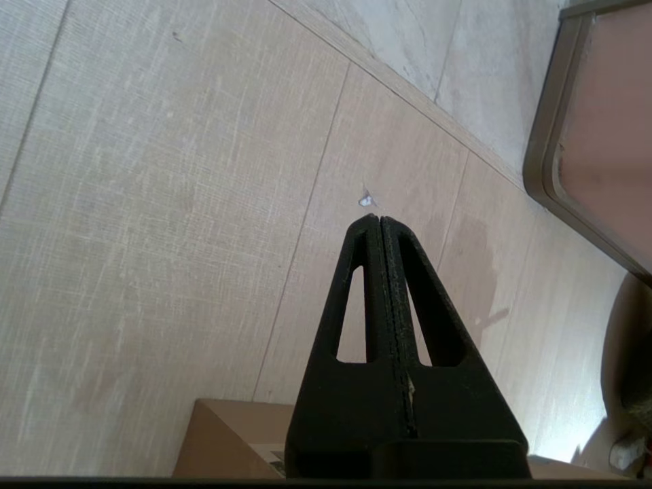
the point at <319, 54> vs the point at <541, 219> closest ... The point at <319, 54>
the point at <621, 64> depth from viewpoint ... 47.7 centimetres
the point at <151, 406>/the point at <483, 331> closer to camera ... The point at <151, 406>
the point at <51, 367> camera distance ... 25.2 centimetres
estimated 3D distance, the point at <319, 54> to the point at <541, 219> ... 39.1 centimetres
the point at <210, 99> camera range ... 28.8 centimetres
